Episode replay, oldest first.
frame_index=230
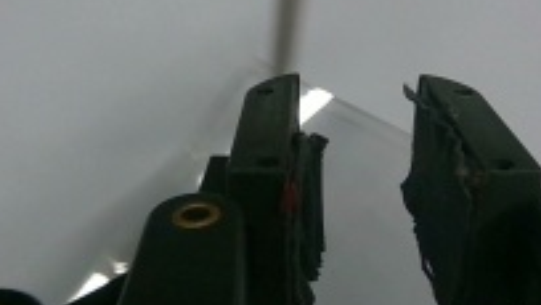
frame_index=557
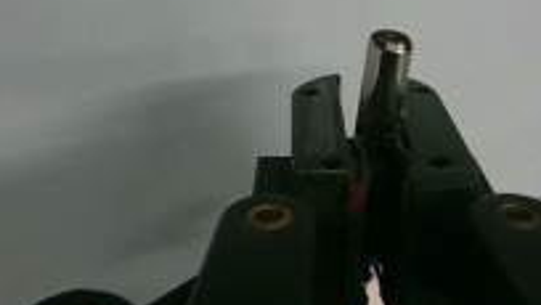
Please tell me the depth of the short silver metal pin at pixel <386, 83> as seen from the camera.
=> It's roughly 82 millimetres from the lens.
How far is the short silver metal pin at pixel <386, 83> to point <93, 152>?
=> About 62 millimetres.
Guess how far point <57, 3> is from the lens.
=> About 120 millimetres from the camera.
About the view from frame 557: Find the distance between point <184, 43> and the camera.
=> It's 128 millimetres away.
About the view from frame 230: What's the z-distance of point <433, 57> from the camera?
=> Maybe 175 millimetres.
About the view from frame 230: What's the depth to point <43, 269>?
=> 139 millimetres or so.
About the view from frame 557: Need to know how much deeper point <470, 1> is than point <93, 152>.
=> Something like 52 millimetres.
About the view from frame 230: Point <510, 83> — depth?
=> It's 171 millimetres away.
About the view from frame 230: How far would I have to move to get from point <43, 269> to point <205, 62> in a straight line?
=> 70 millimetres or so.
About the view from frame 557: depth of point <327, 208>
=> About 79 millimetres.
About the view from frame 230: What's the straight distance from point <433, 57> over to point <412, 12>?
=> Estimated: 19 millimetres.
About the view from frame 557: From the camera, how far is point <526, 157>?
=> 159 millimetres or so.
